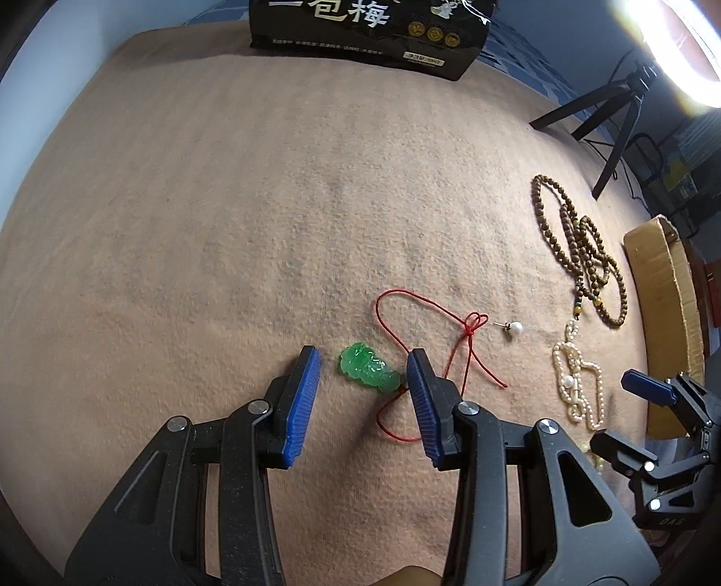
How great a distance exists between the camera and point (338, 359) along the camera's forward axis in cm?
12.2

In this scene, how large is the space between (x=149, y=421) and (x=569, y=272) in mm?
290

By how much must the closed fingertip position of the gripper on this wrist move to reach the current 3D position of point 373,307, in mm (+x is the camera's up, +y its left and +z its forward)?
(24, -6, 3)

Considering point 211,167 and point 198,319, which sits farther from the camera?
point 211,167

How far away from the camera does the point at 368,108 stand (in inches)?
7.29

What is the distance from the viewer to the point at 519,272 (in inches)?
6.38

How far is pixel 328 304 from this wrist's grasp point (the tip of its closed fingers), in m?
0.030

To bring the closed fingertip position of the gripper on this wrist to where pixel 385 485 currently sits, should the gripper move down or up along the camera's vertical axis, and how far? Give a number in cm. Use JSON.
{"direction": "down", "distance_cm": 6.0}

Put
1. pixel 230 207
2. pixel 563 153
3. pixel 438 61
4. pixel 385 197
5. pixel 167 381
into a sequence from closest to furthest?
1. pixel 167 381
2. pixel 230 207
3. pixel 385 197
4. pixel 438 61
5. pixel 563 153

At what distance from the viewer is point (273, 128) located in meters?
0.159

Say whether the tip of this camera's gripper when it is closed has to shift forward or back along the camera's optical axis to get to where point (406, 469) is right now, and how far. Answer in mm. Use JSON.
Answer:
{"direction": "back", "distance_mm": 20}

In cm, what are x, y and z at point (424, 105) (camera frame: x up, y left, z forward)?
(15.9, -5.6, 20.5)

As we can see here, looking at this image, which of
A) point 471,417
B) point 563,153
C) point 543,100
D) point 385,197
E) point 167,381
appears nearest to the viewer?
point 471,417

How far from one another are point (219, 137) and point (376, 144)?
0.108 metres

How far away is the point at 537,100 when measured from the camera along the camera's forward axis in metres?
0.296

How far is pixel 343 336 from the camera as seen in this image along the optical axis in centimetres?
12.6

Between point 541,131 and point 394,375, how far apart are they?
0.341 m

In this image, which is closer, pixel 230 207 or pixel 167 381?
pixel 167 381

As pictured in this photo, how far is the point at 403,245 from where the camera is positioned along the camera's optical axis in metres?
0.149

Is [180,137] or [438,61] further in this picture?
[438,61]

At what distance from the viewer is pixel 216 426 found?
6.8 centimetres

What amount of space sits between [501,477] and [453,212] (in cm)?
15.1

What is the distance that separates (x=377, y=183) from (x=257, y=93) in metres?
0.129

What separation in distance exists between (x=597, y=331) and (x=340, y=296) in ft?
0.691

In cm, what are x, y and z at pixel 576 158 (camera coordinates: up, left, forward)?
(17.0, -29.0, 26.1)

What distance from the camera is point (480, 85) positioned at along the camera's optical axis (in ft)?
0.838

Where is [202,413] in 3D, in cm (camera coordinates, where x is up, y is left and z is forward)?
(-5.8, 7.1, 10.0)
